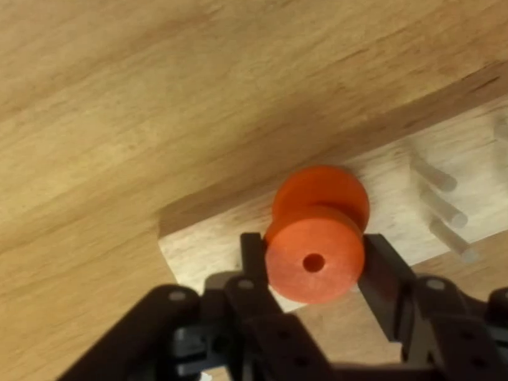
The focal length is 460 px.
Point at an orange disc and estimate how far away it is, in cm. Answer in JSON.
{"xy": [314, 237], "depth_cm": 15.4}
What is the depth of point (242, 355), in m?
0.109
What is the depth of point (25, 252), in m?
0.201
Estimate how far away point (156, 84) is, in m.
0.178
